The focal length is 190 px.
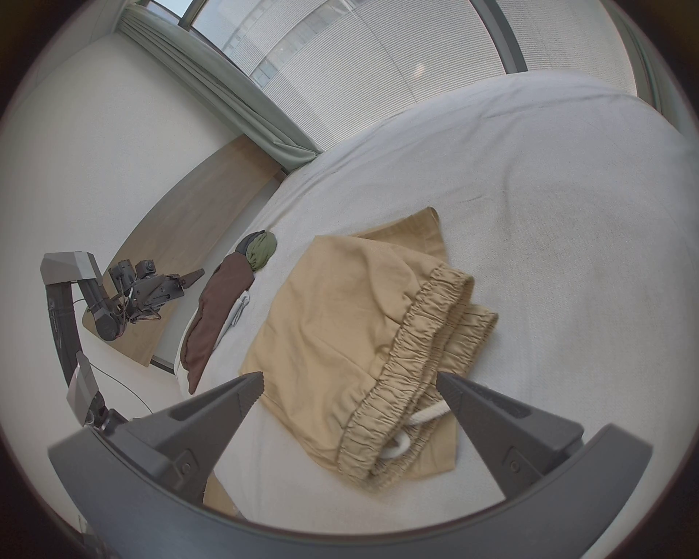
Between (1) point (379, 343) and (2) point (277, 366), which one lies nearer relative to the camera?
(1) point (379, 343)

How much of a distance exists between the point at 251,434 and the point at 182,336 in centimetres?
76.5

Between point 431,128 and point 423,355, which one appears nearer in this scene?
point 423,355

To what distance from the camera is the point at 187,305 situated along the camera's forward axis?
75.2 centimetres

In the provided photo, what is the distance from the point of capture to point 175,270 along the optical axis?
718mm

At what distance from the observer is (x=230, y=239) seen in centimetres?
96.7

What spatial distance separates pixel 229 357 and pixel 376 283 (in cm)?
34.5

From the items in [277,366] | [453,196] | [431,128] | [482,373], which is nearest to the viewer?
[482,373]

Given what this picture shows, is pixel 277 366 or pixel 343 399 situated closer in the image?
pixel 343 399

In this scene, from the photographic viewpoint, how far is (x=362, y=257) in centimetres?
21.5

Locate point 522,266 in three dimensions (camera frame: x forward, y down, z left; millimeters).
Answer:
(124, -11, -147)

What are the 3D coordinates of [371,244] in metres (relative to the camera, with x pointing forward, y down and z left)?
(0.213, -0.041, -0.026)

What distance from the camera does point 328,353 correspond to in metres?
0.17

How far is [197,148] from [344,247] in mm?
1354

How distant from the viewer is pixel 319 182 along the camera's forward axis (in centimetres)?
62.1

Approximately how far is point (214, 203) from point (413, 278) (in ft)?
3.90

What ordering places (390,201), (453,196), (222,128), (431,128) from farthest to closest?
(222,128) → (431,128) → (390,201) → (453,196)

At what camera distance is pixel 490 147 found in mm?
222

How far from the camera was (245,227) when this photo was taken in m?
1.05

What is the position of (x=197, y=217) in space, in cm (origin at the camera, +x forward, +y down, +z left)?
(82.0, -34.0, 81.2)

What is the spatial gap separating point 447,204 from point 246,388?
266 mm

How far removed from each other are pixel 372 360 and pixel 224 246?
1096mm

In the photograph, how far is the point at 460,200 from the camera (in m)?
0.20
